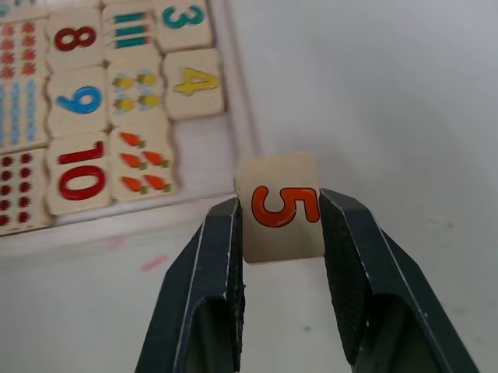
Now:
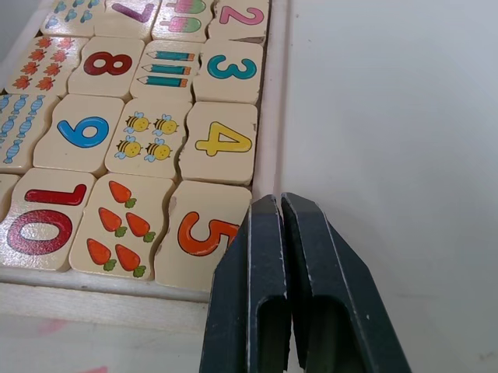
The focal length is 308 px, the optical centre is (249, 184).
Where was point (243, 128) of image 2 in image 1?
[209, 69]
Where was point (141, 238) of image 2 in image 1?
[160, 166]
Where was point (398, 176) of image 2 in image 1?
[332, 74]
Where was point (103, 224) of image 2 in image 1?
[127, 164]
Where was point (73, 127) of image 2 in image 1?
[71, 100]
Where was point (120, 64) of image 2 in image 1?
[86, 35]
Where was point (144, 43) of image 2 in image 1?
[99, 12]
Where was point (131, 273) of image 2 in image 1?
[162, 190]
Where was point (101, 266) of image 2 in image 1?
[139, 193]
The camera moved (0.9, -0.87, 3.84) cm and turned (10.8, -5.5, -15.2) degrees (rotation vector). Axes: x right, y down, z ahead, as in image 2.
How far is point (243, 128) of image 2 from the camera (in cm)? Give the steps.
Match in image 1: (209, 69)
Lens distortion: small
Corrected for the turn = (209, 69) rotated by (-10.8, 5.5, 15.2) degrees = (262, 129)
Shift in x = 262 - 243 = 19 px
Pixels from centre = 262 - 249 = 13 px
Depth = (focal length * move right - pixels from centre * move ahead) / shift = (308 * 0.9 - 13 * 3.84) / 19 = (277.2 - 49.92) / 19 = 227.28 / 19 = 12.0 cm
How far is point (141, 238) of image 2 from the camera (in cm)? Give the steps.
Match in image 1: (160, 166)
Lens distortion: small
Corrected for the turn = (160, 166) rotated by (-10.8, 5.5, 15.2) degrees = (191, 205)
Shift in x = 191 - 141 = 50 px
Pixels from centre = 191 - 249 = -58 px
Depth = (focal length * move right - pixels from centre * move ahead) / shift = (308 * 0.9 - (-58) * 3.84) / 50 = (277.2 - (-222.72)) / 50 = 499.92 / 50 = 10.0 cm
